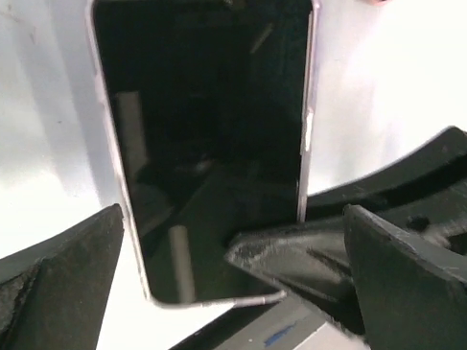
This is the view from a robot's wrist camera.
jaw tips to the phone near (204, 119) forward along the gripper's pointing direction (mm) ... 18
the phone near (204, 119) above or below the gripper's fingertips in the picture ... above
